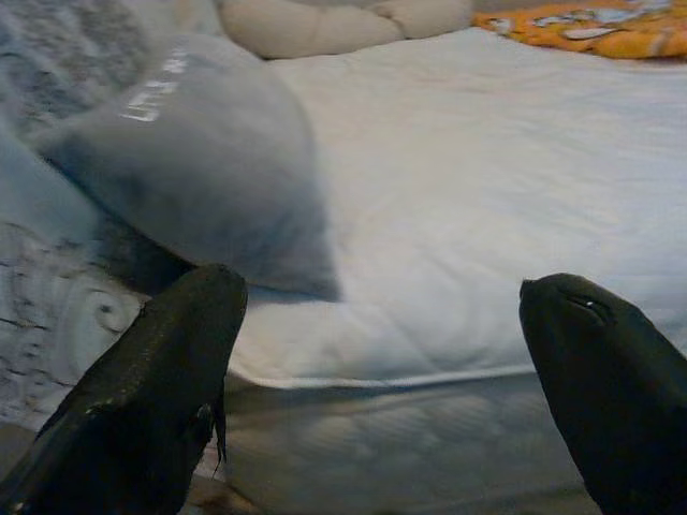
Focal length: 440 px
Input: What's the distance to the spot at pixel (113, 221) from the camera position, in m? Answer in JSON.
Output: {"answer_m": 0.369}
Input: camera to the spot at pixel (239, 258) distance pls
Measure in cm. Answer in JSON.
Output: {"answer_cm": 40.0}
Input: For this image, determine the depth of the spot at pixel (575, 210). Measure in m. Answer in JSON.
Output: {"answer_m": 0.538}
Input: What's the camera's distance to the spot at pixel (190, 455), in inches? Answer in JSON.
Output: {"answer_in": 2.9}
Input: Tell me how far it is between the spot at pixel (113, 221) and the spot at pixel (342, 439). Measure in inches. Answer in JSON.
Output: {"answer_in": 12.0}
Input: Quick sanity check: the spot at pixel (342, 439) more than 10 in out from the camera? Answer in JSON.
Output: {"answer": true}
